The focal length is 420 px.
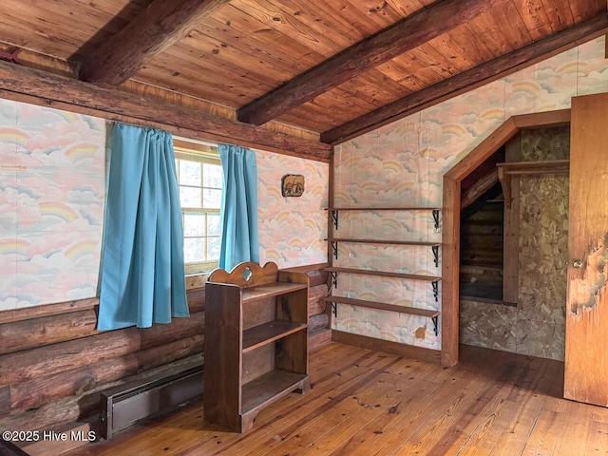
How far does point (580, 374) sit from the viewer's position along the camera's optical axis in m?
3.45

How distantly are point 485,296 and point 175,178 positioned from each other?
4014 millimetres

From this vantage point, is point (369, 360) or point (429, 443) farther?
point (369, 360)

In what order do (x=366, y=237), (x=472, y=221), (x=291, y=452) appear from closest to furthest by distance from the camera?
(x=291, y=452) < (x=366, y=237) < (x=472, y=221)

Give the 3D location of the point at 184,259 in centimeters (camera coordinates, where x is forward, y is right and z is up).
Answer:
(362, -103, -27)

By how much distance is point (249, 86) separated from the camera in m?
3.61

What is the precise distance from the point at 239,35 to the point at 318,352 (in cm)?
335

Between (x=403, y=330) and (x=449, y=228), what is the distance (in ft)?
4.10

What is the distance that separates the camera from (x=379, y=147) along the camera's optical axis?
481 cm

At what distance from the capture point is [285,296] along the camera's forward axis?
3.76 metres

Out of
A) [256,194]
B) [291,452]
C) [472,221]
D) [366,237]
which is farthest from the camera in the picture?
[472,221]

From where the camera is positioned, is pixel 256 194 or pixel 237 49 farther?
pixel 256 194

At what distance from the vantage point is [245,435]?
113 inches

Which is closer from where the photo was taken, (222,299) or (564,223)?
(222,299)

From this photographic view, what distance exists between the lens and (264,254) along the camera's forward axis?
4289 mm

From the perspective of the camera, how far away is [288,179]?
176 inches

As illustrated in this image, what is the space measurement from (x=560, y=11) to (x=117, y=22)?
325 cm

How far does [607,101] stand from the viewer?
3391mm

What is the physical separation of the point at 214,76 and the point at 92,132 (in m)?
1.02

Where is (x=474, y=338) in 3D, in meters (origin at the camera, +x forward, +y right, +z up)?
(4.99, 2.03, -1.32)

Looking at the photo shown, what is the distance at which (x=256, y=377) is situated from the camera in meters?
3.54

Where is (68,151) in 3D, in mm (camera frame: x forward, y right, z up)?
(2715, -1524, 496)

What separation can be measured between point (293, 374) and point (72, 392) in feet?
5.53
